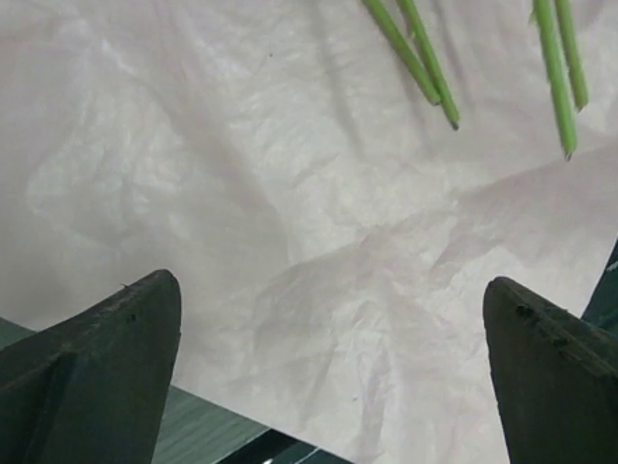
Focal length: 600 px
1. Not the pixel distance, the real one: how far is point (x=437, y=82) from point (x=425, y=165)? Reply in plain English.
The distance separating point (x=437, y=82) and point (x=425, y=165) is roughly 3.8 centimetres.
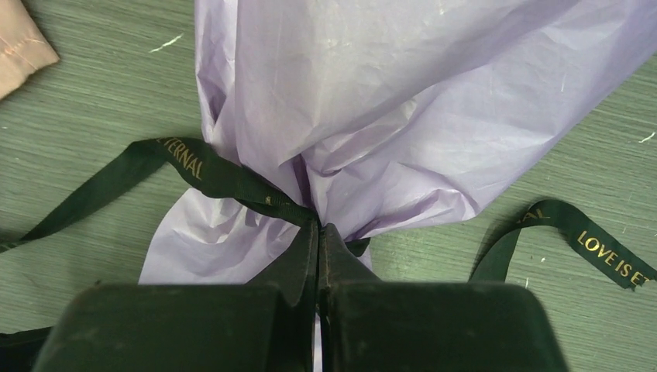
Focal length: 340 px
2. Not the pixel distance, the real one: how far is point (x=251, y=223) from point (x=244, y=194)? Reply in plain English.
The distance separating point (x=251, y=223) and point (x=244, y=194) is roughly 3.1 centimetres.
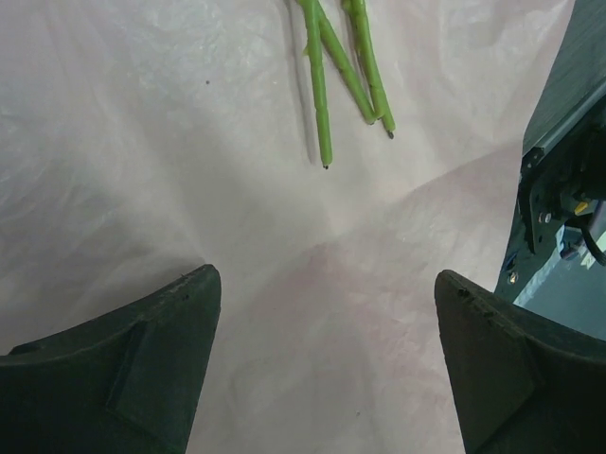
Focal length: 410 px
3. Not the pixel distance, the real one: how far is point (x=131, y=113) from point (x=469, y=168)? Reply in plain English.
The distance separating point (x=131, y=113) and point (x=469, y=168) is roughly 19.3 centimetres.
